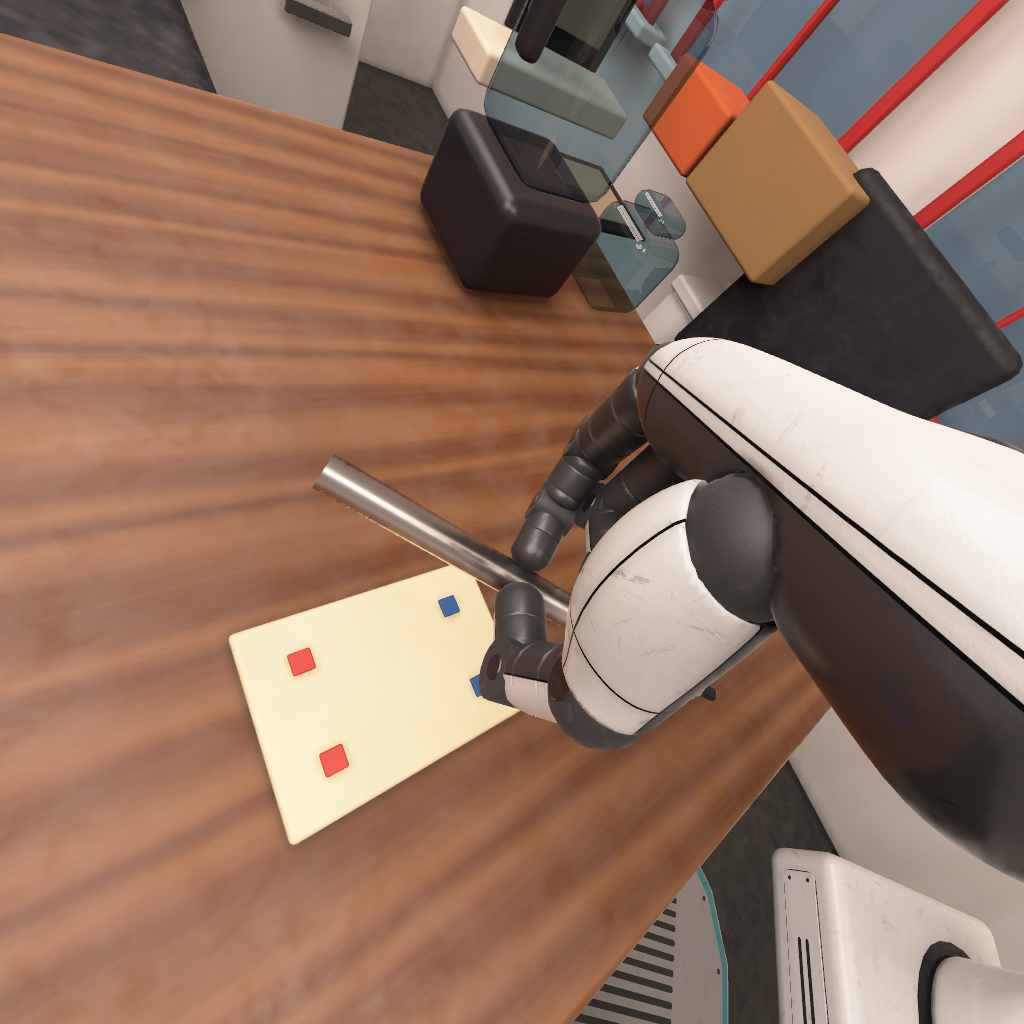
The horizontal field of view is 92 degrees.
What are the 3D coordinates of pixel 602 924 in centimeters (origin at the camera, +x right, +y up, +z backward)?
(7.1, -32.4, -38.7)

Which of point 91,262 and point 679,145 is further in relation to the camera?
point 679,145

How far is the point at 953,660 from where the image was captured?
0.06 meters

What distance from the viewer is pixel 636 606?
0.350 ft

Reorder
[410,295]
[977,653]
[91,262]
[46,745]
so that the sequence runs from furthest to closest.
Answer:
1. [410,295]
2. [91,262]
3. [46,745]
4. [977,653]

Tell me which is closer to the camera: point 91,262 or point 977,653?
point 977,653

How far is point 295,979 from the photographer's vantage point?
28.6 centimetres

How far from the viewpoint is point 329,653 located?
361 millimetres

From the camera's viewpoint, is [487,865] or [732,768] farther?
[732,768]

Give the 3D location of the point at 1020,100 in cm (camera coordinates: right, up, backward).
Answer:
(104.7, 84.7, -101.5)

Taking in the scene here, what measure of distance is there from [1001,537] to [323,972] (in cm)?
39.6

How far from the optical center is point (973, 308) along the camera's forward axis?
88.6 centimetres

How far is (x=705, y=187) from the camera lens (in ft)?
3.58

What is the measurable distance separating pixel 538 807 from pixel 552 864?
0.04m

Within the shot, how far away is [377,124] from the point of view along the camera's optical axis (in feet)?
6.72

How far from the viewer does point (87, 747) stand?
0.28m

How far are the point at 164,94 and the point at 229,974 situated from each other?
76.4 centimetres

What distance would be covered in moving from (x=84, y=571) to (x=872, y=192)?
1336 mm

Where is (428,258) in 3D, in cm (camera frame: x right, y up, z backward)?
(-10.6, 32.1, -62.4)

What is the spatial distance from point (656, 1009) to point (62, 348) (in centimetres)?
127.1

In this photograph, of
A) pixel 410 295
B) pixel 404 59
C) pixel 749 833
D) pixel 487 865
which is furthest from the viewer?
pixel 404 59

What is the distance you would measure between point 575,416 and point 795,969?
24.47 inches

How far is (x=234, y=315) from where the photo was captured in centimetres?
44.8
